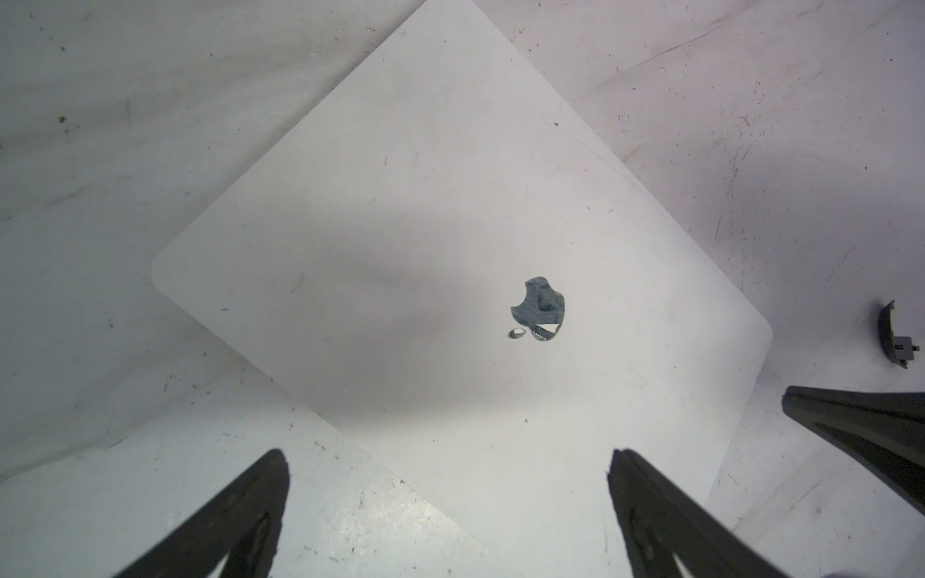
axial distance tip to the dark apple logo near [537, 314] = 3.5 inches
the dark apple logo near [537, 314] left/right of gripper = right
